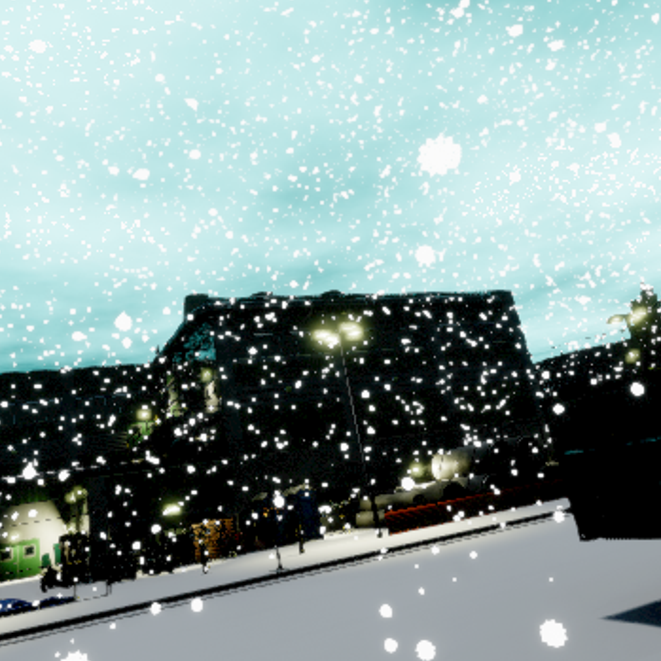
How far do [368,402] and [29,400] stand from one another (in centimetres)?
2652

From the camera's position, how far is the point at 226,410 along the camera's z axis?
36.0m

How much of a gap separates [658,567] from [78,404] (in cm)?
4333

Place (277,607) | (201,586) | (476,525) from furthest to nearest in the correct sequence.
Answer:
1. (476,525)
2. (201,586)
3. (277,607)

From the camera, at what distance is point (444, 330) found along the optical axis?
150 feet

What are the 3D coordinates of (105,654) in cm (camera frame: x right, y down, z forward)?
(-513, 727, 1359)

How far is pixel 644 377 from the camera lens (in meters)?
9.64

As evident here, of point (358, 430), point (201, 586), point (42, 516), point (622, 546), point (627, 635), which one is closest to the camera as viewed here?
point (627, 635)

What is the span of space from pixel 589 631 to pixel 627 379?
392 centimetres

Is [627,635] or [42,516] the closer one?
[627,635]

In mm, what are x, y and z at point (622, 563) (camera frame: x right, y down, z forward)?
(6661, 5372, 15006)

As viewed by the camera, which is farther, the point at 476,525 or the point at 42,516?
the point at 42,516

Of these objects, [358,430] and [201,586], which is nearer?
[201,586]

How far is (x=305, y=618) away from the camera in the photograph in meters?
14.2

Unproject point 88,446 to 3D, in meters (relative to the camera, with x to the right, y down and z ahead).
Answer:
(-19.33, 9.12, 46.86)

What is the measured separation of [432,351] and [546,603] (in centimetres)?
3238

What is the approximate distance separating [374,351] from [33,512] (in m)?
34.9

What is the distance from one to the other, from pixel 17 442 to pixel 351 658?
138 ft

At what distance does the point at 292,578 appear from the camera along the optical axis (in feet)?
68.8

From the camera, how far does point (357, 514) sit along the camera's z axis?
38.1 m

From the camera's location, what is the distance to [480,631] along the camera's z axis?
35.8 feet

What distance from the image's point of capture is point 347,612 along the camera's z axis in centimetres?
1414

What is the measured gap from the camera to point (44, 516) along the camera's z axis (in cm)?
4410
